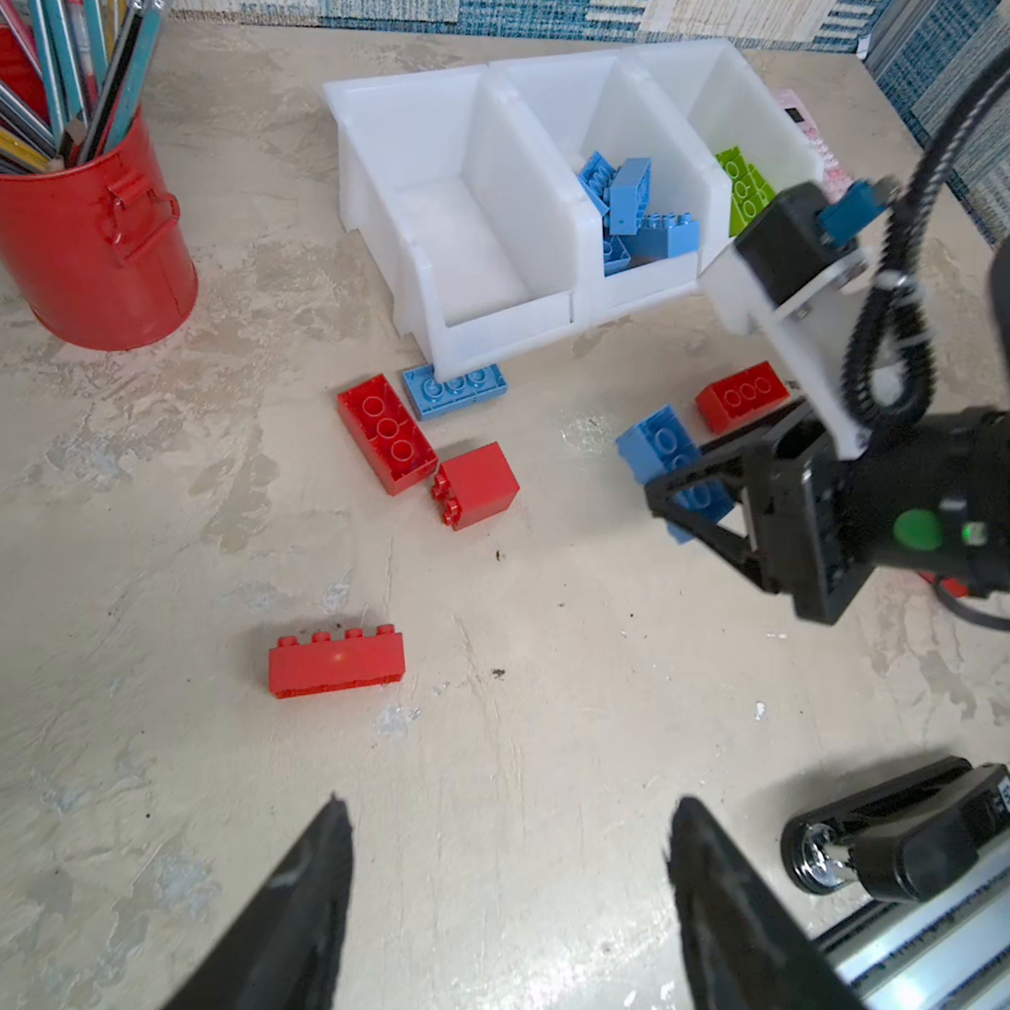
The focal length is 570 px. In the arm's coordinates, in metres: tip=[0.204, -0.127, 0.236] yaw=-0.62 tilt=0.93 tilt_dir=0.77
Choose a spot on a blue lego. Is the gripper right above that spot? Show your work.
Blue lego: at (432, 396)
Going straight down, the gripper lands at: (402, 799)
Gap right in the picture ≈ 0.003 m
Gap up in the picture ≈ 0.218 m
Picture right, in the arm's axes = (cos(yaw), sin(yaw)) = (cos(-0.62), sin(-0.62)) = (0.814, -0.581)
Picture up, in the arm's axes = (-sin(yaw), cos(yaw)) = (0.581, 0.814)
Move = gap right * picture right + gap up * picture up = 0.003 * (0.814, -0.581) + 0.218 * (0.581, 0.814) = (0.129, 0.176) m
Goal = tip + move = (0.204, -0.127) + (0.129, 0.176) = (0.333, 0.049) m
Distance to move = sqrt(0.129^2 + 0.176^2) = 0.218 m
Lined up (within 0.02 m)? 0.218 >= 0.02, so no
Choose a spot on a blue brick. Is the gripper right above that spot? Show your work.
Blue brick: at (631, 186)
Going straight down, the gripper lands at: (402, 799)
Gap right in the picture ≈ 0.127 m
Gap up in the picture ≈ 0.360 m
Picture right, in the arm's axes = (cos(yaw), sin(yaw)) = (cos(-0.62), sin(-0.62)) = (0.814, -0.581)
Picture up, in the arm's axes = (-sin(yaw), cos(yaw)) = (0.581, 0.814)
Move = gap right * picture right + gap up * picture up = 0.127 * (0.814, -0.581) + 0.360 * (0.581, 0.814) = (0.313, 0.219) m
Goal = tip + move = (0.204, -0.127) + (0.313, 0.219) = (0.517, 0.092) m
Distance to move = sqrt(0.313^2 + 0.219^2) = 0.382 m
Lined up (within 0.02 m)? 0.382 >= 0.02, so no
